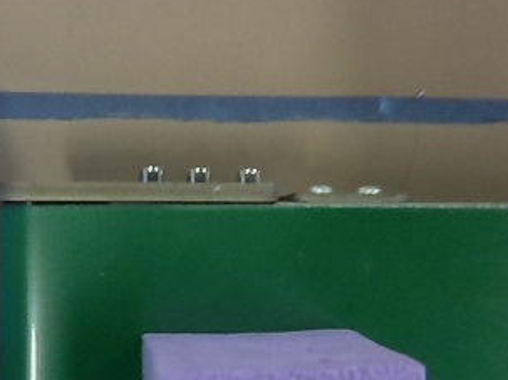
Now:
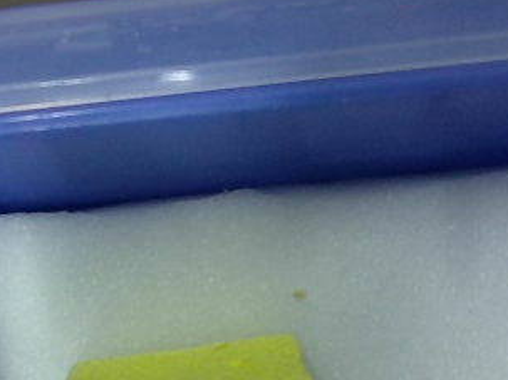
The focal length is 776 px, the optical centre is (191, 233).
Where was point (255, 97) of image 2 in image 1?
out of view
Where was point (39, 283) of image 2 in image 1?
out of view
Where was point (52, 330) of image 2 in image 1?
out of view
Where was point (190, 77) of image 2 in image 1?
out of view
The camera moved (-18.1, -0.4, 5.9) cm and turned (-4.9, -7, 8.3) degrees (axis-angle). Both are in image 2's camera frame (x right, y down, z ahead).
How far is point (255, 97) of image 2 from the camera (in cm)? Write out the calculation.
In image 1: out of view, so can't triangulate
Depth by eye ≈ 16.7 cm
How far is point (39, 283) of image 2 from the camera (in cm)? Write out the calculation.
In image 1: out of view, so can't triangulate
Depth by eye ≈ 20.8 cm
